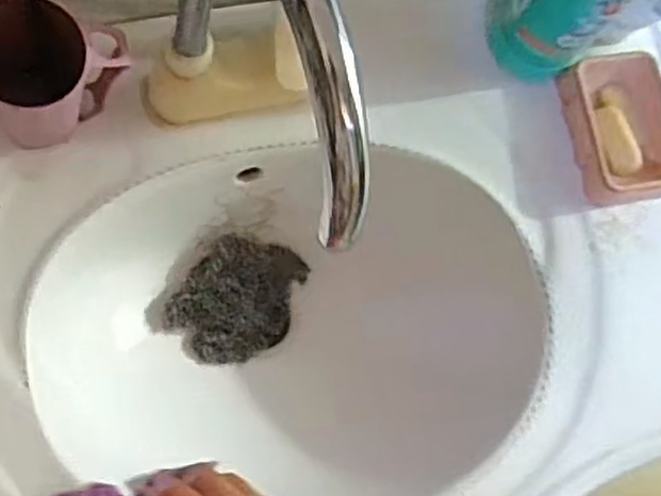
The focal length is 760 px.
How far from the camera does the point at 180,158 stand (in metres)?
0.599

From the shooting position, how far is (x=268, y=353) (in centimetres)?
72.1

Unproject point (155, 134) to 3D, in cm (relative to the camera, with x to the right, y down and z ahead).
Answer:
(-14.1, -8.9, 59.7)

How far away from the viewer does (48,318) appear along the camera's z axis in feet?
1.834

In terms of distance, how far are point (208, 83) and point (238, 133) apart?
0.046 m

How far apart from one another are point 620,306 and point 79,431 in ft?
1.468

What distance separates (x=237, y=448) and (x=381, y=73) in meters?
0.383

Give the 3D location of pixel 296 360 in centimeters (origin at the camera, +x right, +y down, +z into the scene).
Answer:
(-3.5, 10.8, 71.3)

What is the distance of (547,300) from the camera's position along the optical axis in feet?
2.123

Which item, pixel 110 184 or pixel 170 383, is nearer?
pixel 110 184

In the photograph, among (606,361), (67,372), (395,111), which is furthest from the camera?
(395,111)

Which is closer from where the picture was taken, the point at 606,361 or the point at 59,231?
the point at 59,231

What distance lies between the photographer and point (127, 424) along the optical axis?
0.606 meters

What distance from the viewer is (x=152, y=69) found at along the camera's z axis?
595mm

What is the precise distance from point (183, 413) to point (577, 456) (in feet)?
1.056

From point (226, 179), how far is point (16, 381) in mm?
242

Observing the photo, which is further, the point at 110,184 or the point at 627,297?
the point at 627,297

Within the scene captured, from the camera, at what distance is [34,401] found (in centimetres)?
53.0

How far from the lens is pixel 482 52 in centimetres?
69.7

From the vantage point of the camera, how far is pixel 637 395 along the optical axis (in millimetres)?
634

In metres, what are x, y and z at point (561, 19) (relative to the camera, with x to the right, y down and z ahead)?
(0.165, -0.166, 0.616)

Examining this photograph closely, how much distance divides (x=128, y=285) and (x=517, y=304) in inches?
12.85

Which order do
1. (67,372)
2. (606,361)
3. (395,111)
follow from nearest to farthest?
(67,372), (606,361), (395,111)
